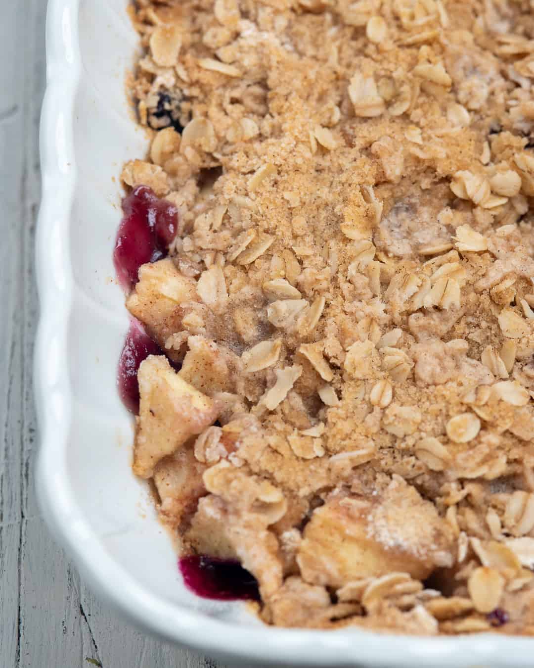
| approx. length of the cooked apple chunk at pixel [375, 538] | 35 millimeters. |
